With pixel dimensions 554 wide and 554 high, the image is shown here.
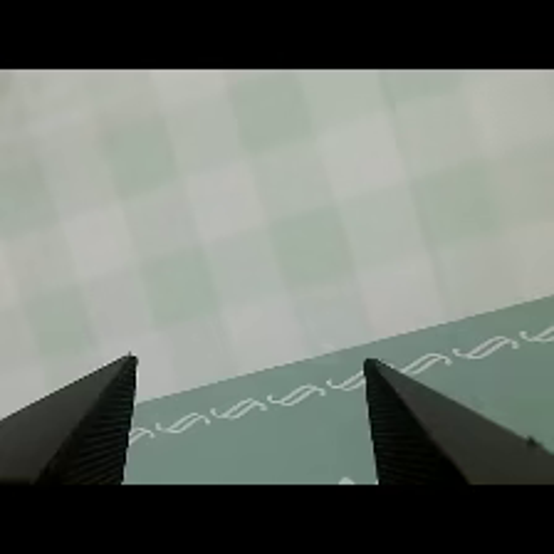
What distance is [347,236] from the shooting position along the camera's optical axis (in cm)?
32.0

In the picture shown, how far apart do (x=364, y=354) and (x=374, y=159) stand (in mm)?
105

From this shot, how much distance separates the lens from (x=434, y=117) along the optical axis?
30.7cm

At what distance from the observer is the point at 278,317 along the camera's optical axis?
13.01 inches

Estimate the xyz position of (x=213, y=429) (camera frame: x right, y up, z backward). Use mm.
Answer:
(-25, -82, -342)

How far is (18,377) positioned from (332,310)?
19.5 centimetres

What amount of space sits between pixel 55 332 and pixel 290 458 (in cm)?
15.7

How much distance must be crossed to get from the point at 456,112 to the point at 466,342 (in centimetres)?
12.0

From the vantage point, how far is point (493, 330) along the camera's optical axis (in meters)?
0.311

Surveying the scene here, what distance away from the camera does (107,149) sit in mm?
340

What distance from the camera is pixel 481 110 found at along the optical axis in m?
0.303

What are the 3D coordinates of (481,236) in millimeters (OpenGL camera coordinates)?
(116, 26, -308)

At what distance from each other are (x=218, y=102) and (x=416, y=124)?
107 mm

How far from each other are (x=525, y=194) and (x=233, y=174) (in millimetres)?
153

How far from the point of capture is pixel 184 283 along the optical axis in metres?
0.338

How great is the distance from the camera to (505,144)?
0.302 metres

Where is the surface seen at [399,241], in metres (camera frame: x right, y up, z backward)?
(0.075, 0.024, -0.315)

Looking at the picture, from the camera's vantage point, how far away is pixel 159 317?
1.124ft
